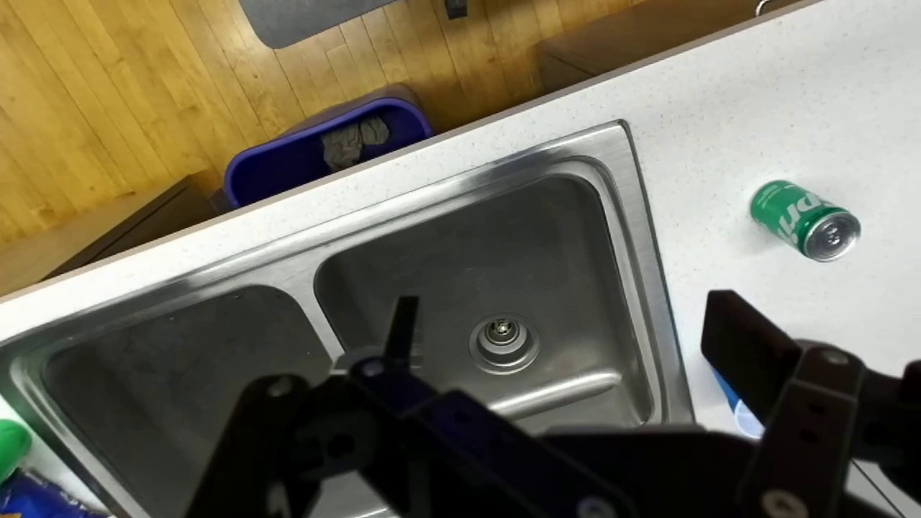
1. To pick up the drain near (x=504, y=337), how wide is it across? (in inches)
4.1 inches
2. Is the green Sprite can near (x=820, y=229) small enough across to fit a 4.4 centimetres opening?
no
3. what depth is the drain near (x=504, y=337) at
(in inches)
32.1 inches
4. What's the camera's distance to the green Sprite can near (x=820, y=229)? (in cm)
52.8 centimetres
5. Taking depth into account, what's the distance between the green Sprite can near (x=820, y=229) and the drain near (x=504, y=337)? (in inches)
17.2 inches
